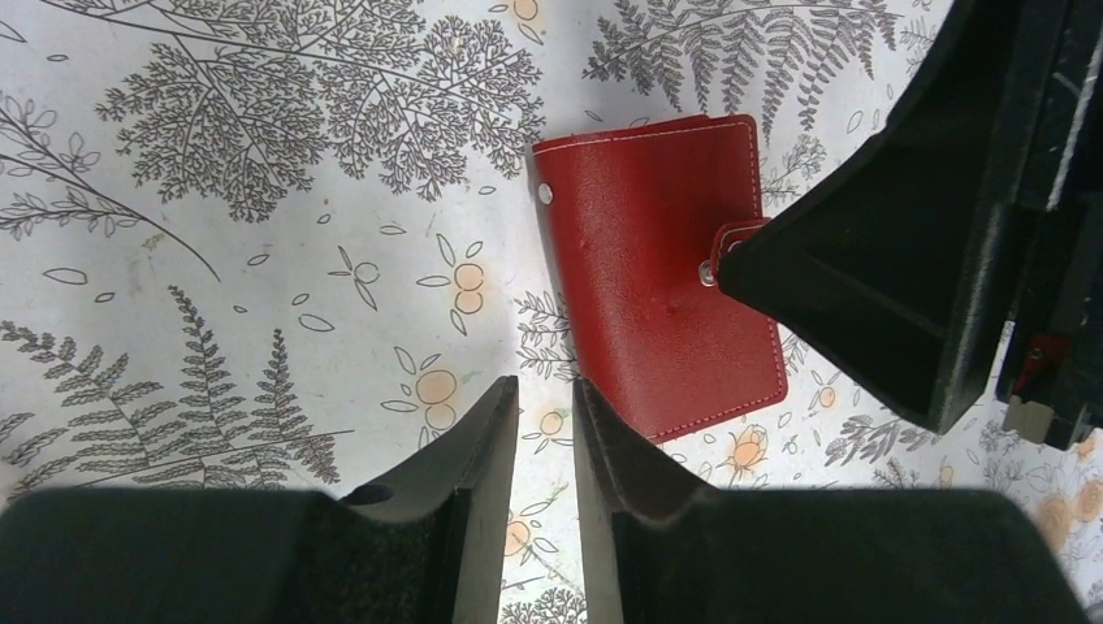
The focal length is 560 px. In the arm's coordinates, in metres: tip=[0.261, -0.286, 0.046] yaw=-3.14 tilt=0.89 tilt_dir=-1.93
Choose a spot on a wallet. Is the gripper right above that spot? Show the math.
Wallet: pixel (649, 194)
Going straight down, the gripper lands at: (499, 367)
Offset right in the picture ≈ 0.044 m
Offset up in the picture ≈ 0.057 m
Picture right, in the arm's axes = (cos(yaw), sin(yaw)) = (cos(-3.14), sin(-3.14)) = (-1.000, -0.002)
Picture up, in the arm's axes = (-sin(yaw), cos(yaw)) = (0.002, -1.000)
Move = offset right * picture right + offset up * picture up = 0.044 * (-1.000, -0.002) + 0.057 * (0.002, -1.000) = (-0.044, -0.057) m
Goal = tip + move = (0.261, -0.286) + (-0.044, -0.057) = (0.217, -0.343) m
Length of the move = sqrt((-0.044)^2 + (-0.057)^2) = 0.072 m
Lined up (within 0.02 m)? 0.072 >= 0.02, so no
